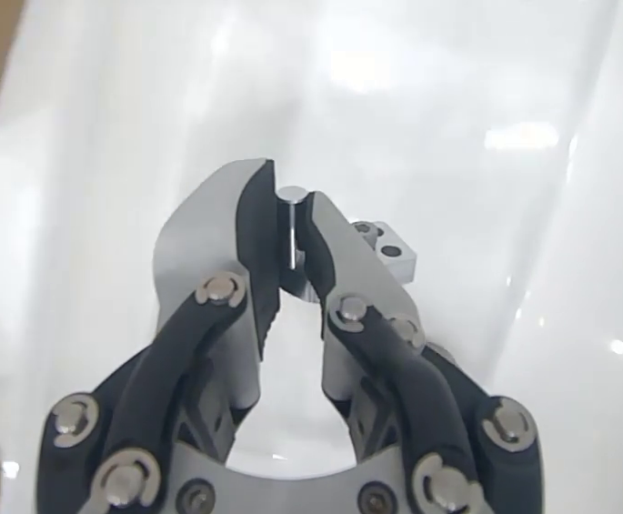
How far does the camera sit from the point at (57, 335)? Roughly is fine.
0.20 metres
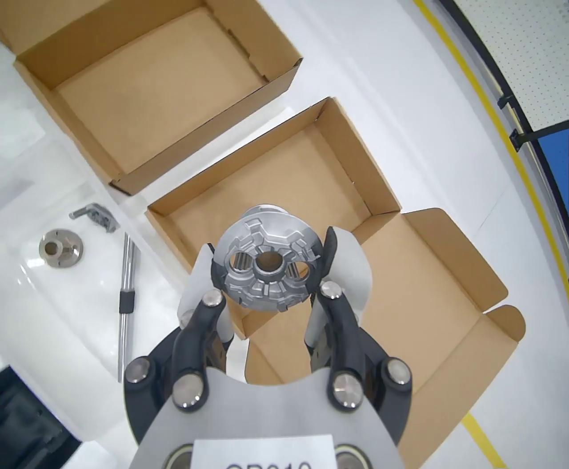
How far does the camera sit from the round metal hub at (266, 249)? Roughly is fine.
0.11 metres
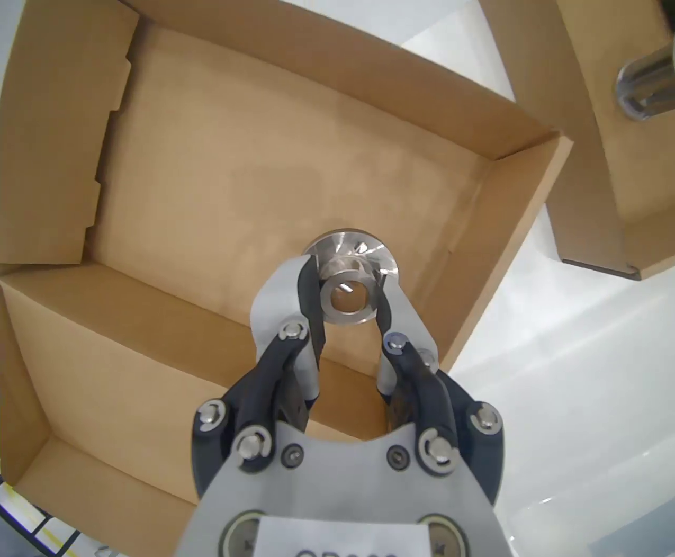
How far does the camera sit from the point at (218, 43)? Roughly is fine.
0.18 metres
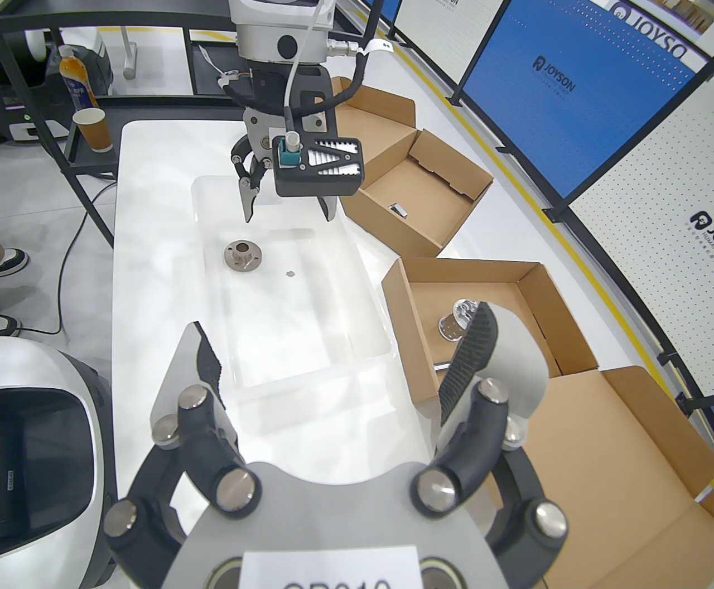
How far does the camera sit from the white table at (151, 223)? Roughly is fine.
0.39 metres
